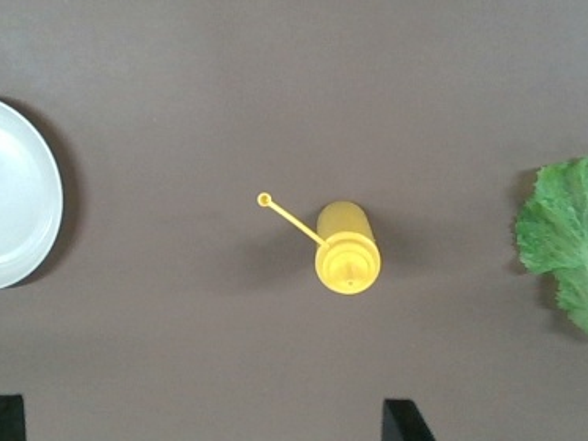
Question: depth from camera for the yellow bottle near 349,248
Answer: 445 mm

Question: Which one is farther, camera-wise: pixel 319,266 or pixel 498,82?
Answer: pixel 498,82

Question: pixel 533,66 or pixel 185,433 nearer to camera
Answer: pixel 533,66

Question: Could you estimate how far pixel 169,27 is from the camera?
Answer: 558 mm

Question: Pixel 287,144 is how far from the camera?
Answer: 576 mm

Question: Straight-line distance, the yellow bottle near 349,248 to pixel 533,66?
Answer: 258 mm

